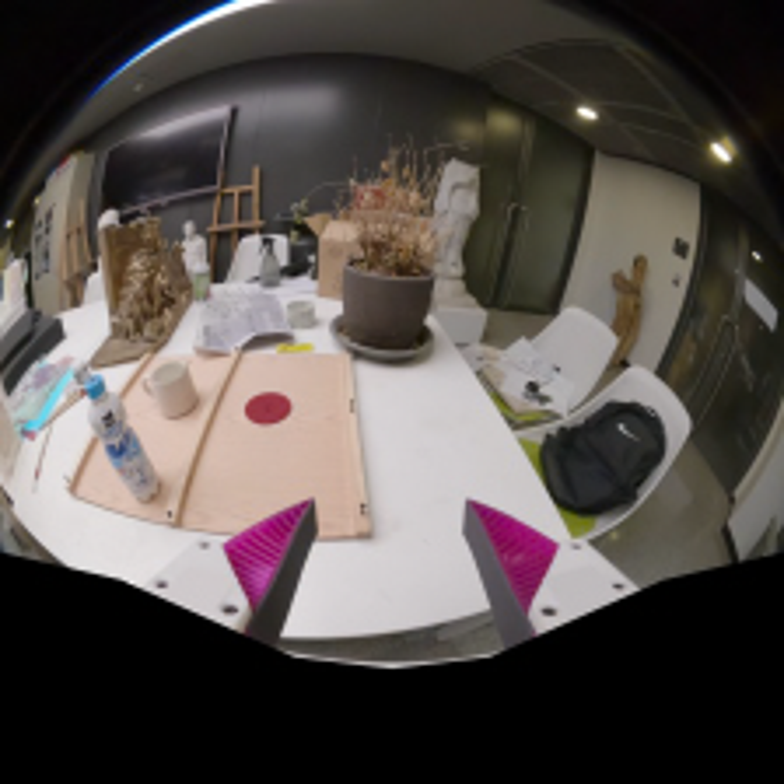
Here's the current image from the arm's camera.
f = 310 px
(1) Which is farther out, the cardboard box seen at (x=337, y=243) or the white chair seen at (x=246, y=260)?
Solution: the white chair
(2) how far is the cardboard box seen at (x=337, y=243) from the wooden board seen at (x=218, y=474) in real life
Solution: ~79.5 cm
